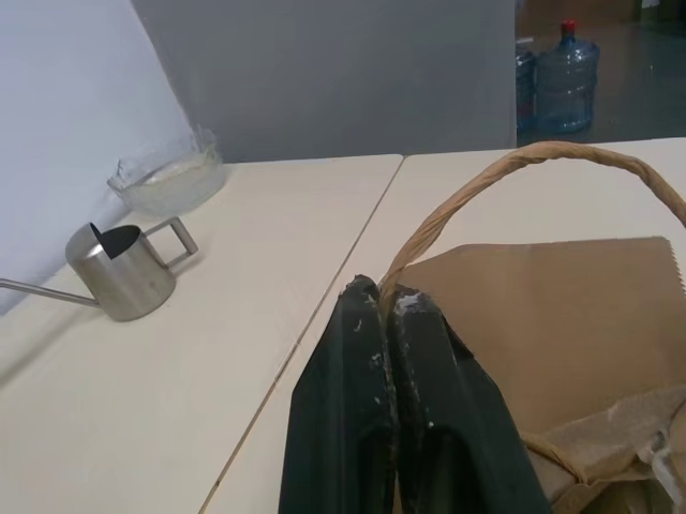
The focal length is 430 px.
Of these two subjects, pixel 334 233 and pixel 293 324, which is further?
pixel 334 233

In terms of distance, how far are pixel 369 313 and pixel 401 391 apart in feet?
0.053

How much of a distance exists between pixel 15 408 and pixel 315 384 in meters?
0.426

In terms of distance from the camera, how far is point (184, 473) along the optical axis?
0.269 meters

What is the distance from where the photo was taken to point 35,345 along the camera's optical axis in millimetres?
432

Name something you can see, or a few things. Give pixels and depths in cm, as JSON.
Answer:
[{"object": "metal watering can", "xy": [123, 269], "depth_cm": 39.7}]

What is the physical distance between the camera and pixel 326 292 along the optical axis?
379 mm

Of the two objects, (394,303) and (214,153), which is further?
(214,153)

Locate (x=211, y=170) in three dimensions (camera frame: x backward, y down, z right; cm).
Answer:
(-61.2, -12.8, -19.3)

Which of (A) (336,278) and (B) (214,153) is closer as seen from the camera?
(A) (336,278)

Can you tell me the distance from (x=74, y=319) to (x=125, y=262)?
0.385 ft

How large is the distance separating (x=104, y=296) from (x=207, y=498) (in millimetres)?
240

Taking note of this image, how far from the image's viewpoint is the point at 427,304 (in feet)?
0.260

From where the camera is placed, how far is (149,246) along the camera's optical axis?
0.427 m

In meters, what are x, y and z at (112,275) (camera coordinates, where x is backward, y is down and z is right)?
(-0.394, 0.017, -0.219)

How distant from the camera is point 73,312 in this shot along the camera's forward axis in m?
0.463

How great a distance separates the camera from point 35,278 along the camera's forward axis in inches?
21.26

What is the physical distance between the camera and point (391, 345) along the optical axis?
0.072 metres
